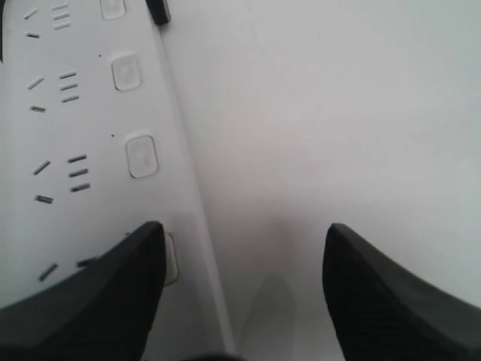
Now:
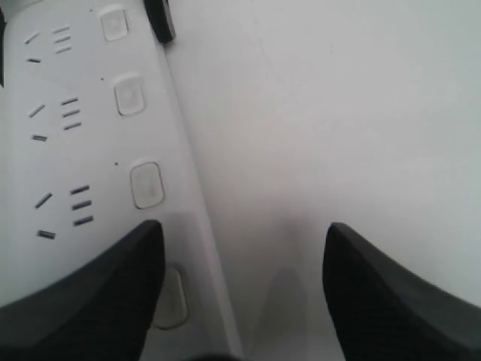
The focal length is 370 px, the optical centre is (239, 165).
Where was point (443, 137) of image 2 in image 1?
[419, 122]
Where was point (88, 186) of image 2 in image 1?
[85, 156]
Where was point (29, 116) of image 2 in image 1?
[28, 89]
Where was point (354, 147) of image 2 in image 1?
[337, 129]
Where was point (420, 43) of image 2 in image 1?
[402, 35]
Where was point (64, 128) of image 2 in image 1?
[62, 101]
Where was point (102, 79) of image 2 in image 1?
[100, 55]
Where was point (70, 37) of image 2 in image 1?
[69, 15]
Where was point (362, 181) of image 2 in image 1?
[343, 161]
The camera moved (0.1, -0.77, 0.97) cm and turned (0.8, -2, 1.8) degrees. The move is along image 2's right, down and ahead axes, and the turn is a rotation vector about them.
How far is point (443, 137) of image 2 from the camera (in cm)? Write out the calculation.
Match in image 1: (419, 122)
Lens distortion: small
With the camera's turn undone = (419, 122) rotated by (-0.8, 2, -1.8) degrees = (434, 121)
Disparity in y = 121 - 137 = -16 px
Pixels from centre = 121 - 165 = -44 px
Depth = (focal length * move down - pixels from centre * move ahead) / disparity = (370 * (-0.77) - (-44) * 0.97) / (-16) = (-284.9 - (-42.68)) / (-16) = -242.22 / (-16) = 15.1 cm
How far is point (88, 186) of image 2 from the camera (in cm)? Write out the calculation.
Match in image 1: (85, 156)
Lens distortion: small
With the camera's turn undone = (85, 156) rotated by (-0.8, 2, -1.8) degrees = (100, 166)
Disparity in y = 166 - 186 = -20 px
Pixels from centre = 166 - 165 = 1 px
Depth = (focal length * move down - pixels from centre * move ahead) / disparity = (370 * (-0.77) - 1 * 0.97) / (-20) = (-284.9 - 0.97) / (-20) = -285.87 / (-20) = 14.3 cm
